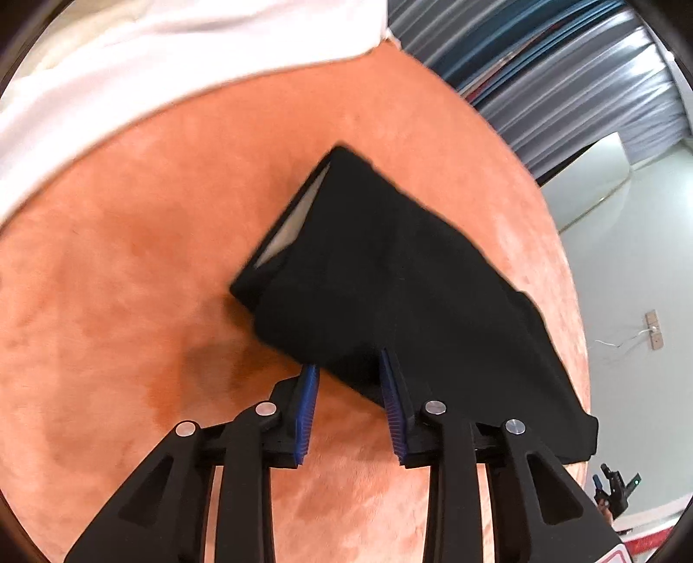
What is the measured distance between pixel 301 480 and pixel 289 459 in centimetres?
8.6

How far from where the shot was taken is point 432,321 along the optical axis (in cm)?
20.4

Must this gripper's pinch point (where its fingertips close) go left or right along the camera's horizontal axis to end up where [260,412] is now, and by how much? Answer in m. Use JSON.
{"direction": "left", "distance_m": 0.027}

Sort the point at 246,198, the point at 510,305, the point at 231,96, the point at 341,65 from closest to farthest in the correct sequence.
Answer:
the point at 246,198 < the point at 231,96 < the point at 510,305 < the point at 341,65

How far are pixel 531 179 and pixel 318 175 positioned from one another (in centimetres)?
160.3

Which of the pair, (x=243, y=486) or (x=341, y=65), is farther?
(x=341, y=65)

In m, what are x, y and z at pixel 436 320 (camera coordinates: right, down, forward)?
(0.070, 0.023, 0.207)

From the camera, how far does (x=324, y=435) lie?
0.144 metres

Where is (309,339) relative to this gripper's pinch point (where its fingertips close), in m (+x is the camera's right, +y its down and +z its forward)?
(-0.021, -0.010, 0.008)

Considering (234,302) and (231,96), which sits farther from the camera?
(231,96)

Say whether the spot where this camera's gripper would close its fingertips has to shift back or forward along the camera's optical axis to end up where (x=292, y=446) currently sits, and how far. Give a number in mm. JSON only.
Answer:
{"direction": "back", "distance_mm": 64}

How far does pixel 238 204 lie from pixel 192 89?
0.468 feet

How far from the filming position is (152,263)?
0.125m

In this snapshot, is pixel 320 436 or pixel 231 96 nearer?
pixel 320 436

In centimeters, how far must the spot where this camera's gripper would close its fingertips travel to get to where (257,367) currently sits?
5.3

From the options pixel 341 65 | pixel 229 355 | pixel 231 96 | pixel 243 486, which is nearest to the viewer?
pixel 243 486

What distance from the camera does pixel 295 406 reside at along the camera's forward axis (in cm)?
8.1

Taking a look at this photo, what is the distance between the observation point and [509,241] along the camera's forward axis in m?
0.463

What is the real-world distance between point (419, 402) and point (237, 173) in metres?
0.196

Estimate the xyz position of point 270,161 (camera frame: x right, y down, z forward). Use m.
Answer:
(-0.067, -0.111, 0.204)

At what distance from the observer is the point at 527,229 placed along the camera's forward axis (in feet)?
1.990

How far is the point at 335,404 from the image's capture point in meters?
0.157

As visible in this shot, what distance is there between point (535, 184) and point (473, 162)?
3.450 ft

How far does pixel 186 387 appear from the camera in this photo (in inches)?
4.49

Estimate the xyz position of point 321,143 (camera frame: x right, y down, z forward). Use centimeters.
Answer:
(-3.0, -15.5, 25.1)

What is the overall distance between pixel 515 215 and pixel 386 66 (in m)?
0.568

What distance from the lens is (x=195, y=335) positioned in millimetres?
127
